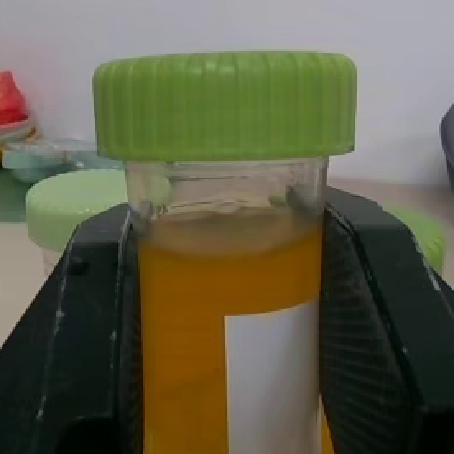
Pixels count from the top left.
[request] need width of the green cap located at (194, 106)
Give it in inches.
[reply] approx. 0.5 in
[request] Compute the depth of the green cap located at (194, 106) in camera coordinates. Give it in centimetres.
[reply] approx. 7.1 cm
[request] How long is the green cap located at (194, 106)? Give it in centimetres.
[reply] approx. 3.1 cm
